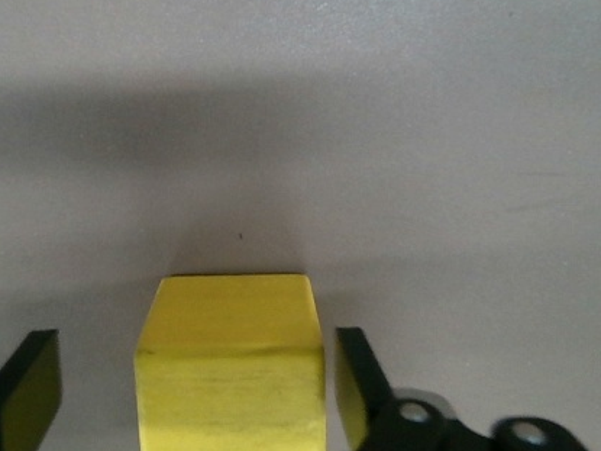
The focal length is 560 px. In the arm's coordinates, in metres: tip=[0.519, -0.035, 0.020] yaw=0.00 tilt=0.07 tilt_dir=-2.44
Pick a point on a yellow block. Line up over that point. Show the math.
Yellow block: at (228, 361)
Spot straight below the gripper: (196, 347)
Error right in the picture ≈ 0.010 m
Error up in the picture ≈ 0.008 m, ignoring height (the point only appears below the landing spot because of the viewpoint)
Picture right, in the arm's axes = (cos(yaw), sin(yaw)) = (cos(0.00), sin(0.00)) = (1.000, 0.000)
Picture up, in the arm's axes = (-sin(yaw), cos(yaw)) = (0.000, 1.000)
Move = error right * picture right + error up * picture up = 0.010 * (1.000, 0.000) + 0.008 * (0.000, 1.000) = (0.010, 0.008) m
Target = tip + move = (0.519, -0.035) + (0.010, 0.008) = (0.529, -0.027) m
Distance to move = sqrt(0.010^2 + 0.008^2) = 0.013 m
Lined up before the move (within 0.02 m)? 0.013 < 0.02, so yes
